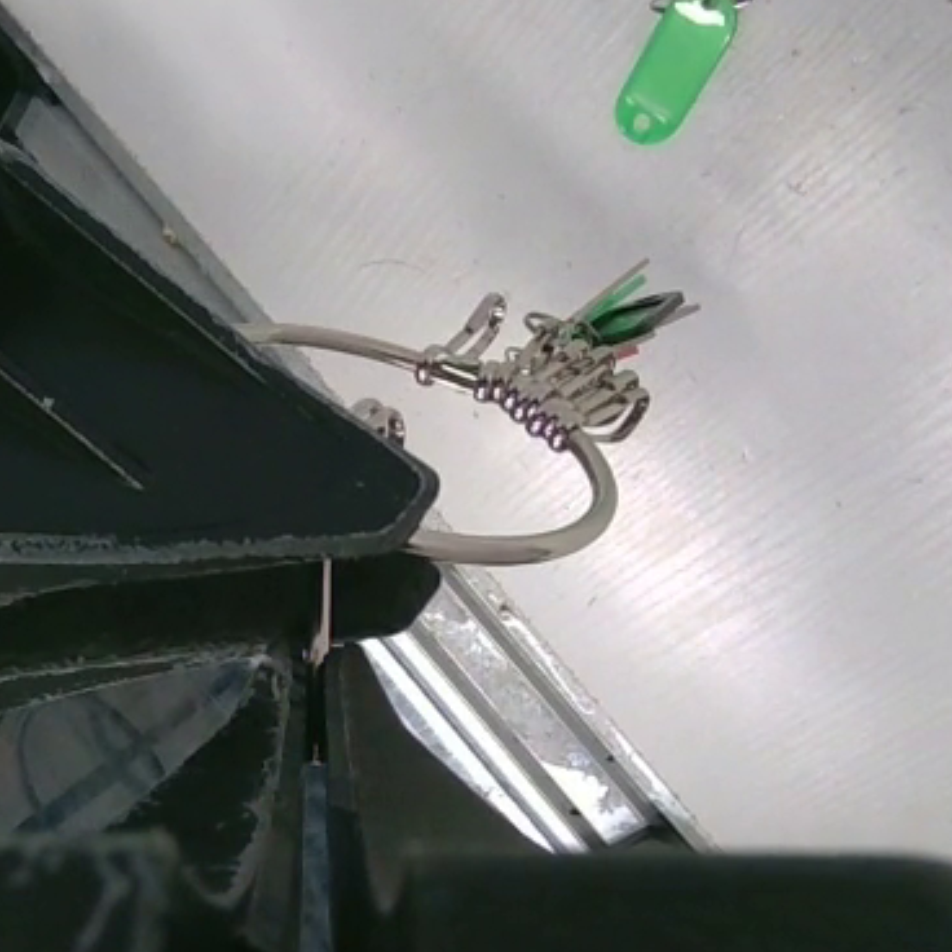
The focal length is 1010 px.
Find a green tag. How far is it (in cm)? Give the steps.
Location: (694, 32)
Edge pixels: (645, 50), (708, 81)
Size in the image = sqrt((708 - 645)**2 + (81 - 50)**2) = 70 px
Real size ~ 2.2 cm
Distance from the camera = focal length * real size / size in the image = 1010 * 2.2 / 70 = 31.7 cm
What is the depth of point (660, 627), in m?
0.38
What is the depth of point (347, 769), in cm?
9.2
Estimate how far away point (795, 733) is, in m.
0.36
